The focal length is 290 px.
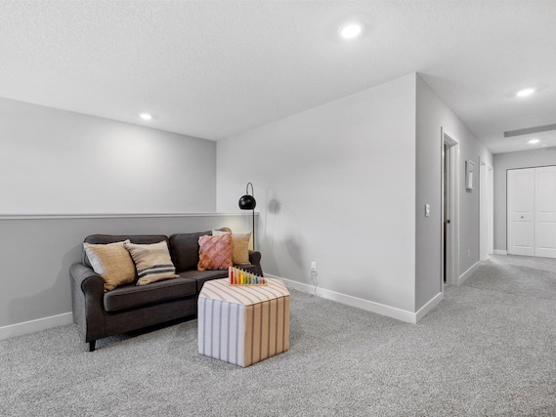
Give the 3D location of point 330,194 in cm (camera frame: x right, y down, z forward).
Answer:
(63, -16, 349)

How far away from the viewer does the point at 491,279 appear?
4.53m

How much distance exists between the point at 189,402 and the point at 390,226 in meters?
2.32

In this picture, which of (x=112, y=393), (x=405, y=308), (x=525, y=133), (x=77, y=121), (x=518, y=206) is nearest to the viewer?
(x=112, y=393)

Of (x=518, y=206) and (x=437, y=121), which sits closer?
(x=437, y=121)

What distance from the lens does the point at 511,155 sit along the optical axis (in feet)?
22.3

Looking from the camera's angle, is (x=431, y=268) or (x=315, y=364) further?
(x=431, y=268)

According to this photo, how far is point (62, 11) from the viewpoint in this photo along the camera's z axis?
6.05 ft

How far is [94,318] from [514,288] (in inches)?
196

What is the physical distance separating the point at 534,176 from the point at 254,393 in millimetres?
7639

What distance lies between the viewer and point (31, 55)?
2.34 m

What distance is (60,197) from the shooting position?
3637 millimetres

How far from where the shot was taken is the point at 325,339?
2.40 metres

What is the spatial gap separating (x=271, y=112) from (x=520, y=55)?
253 centimetres

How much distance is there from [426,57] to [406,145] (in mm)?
761

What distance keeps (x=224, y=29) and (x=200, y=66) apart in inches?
24.8

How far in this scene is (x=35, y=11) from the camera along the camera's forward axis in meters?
1.83

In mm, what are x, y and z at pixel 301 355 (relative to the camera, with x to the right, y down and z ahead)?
(168, 1081, 2121)

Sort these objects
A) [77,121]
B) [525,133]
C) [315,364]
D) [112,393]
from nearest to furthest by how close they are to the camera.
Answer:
[112,393]
[315,364]
[77,121]
[525,133]

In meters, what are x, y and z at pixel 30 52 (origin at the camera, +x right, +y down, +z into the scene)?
(-2.05, -1.29, 2.29)

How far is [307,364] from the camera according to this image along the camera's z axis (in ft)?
6.57

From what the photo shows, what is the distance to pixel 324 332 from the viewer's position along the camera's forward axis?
2536mm

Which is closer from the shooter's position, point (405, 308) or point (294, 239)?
point (405, 308)
